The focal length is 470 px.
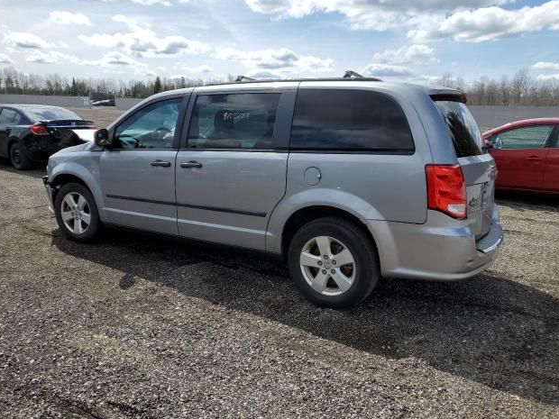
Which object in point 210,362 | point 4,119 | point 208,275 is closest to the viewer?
point 210,362

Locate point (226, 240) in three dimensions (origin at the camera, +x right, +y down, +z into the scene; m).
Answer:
(-0.49, 0.28, 4.35)

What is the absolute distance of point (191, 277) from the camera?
14.8ft

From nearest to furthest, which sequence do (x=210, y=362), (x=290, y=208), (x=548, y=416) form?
(x=548, y=416) → (x=210, y=362) → (x=290, y=208)

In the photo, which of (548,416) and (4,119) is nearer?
(548,416)

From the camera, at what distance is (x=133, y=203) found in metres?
4.93

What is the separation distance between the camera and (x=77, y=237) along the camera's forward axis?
5480mm

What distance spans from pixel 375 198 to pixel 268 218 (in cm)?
98

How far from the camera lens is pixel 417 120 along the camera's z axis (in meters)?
3.43

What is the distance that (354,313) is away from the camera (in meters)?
3.83

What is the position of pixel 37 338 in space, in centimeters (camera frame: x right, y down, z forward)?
(-171, 91, 333)

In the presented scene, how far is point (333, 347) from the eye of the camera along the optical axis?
331 cm

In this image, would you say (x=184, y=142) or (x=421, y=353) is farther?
(x=184, y=142)

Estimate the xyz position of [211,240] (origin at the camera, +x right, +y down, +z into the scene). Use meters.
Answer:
(-0.65, 0.29, 4.47)

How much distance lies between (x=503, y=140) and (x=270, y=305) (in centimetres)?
647

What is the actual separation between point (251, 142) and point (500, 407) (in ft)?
8.89

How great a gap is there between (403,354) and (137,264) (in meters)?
2.89

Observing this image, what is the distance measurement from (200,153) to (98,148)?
5.01 feet

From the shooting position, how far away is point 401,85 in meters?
3.61

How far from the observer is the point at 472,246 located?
344 cm

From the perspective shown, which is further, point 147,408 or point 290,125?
point 290,125

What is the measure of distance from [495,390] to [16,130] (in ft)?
36.9

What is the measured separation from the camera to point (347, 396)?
2.76 metres
